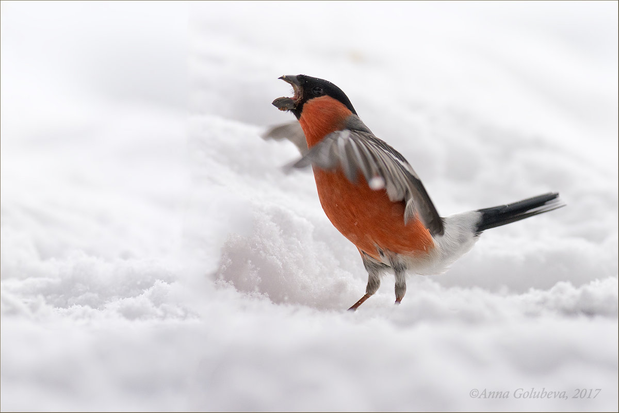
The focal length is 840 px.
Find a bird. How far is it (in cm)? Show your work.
Pixel: (381, 191)
Edges: (273, 102), (461, 255)
Size in the image = √((461 − 273)² + (255 − 102)²) = 242 px
Real size ≈ 12.3 cm
Distance from the camera = focal length × real size ÷ size in the image = 840 × 12.3 ÷ 242 = 42.7 cm
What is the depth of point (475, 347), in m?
0.387
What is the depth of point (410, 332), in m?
0.388
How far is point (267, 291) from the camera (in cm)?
43.7
